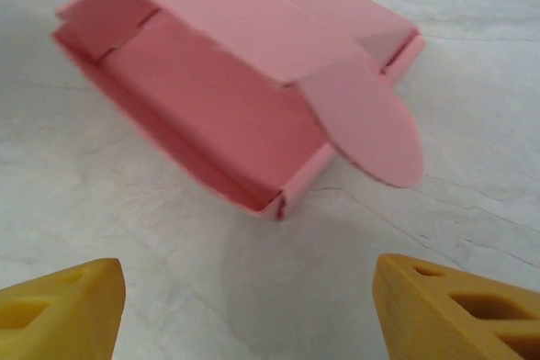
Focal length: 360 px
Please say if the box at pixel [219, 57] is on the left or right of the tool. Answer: Left.
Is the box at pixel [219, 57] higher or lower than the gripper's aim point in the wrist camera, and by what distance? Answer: Up by 2.2 centimeters.
